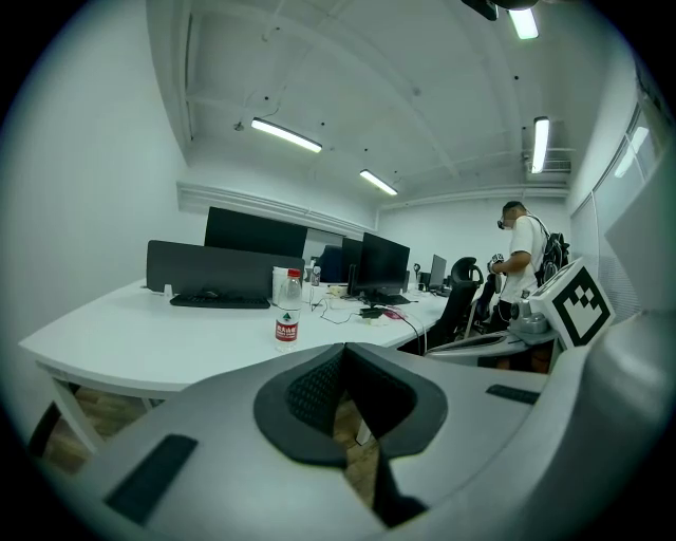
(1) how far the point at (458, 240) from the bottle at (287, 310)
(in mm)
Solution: 3966 millimetres.
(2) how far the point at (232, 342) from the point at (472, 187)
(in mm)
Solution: 4570 millimetres.
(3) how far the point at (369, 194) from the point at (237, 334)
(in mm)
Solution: 5053 millimetres.
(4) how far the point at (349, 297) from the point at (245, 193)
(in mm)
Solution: 2922 millimetres.
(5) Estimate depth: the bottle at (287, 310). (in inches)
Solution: 15.2 inches.
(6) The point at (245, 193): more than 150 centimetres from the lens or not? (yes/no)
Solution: Yes.
